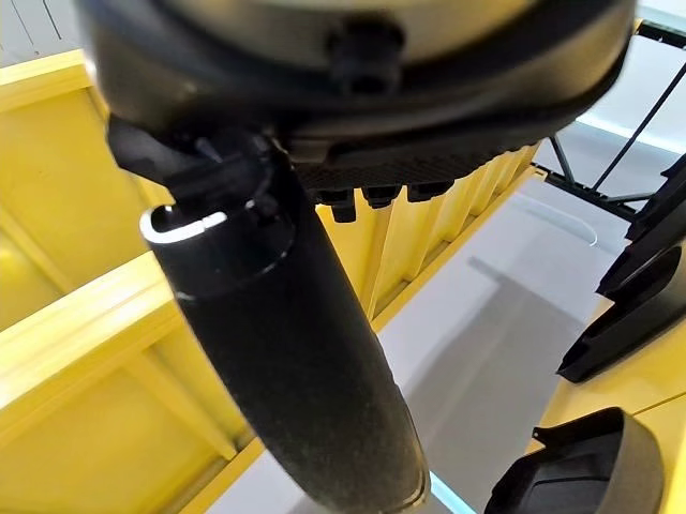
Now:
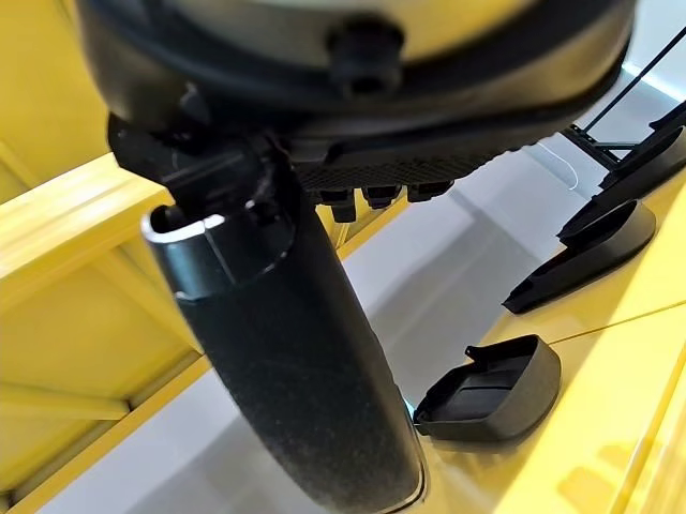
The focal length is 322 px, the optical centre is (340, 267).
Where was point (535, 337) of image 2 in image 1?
[618, 410]
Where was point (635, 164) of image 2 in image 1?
[660, 211]
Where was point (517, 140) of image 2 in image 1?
on the gripper
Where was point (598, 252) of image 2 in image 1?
[655, 304]
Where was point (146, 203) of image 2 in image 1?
hidden
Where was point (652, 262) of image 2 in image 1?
out of view
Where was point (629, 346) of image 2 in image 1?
out of view
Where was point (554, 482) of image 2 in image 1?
out of view
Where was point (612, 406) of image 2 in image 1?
out of view
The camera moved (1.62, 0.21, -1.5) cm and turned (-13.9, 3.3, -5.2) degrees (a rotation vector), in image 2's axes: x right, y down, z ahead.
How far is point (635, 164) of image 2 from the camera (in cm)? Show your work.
Same point in image 1: (660, 211)
Lens distortion: small
Without the rotation = (660, 211) rotated by (13.9, -3.3, 5.2) degrees = (650, 161)
Disparity in x = 650 - 635 = 15 px
Pixels from centre = 650 - 340 = 310 px
Depth = (focal length * move right - pixels from centre * move ahead) / disparity = (322 * 1.62 - 310 * (-1.5)) / 15 = (521.64 - (-465)) / 15 = 986.64 / 15 = 65.8 cm
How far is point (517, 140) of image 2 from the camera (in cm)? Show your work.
Same point in image 1: it moves with the camera, so can't triangulate
Depth: about 6.1 cm
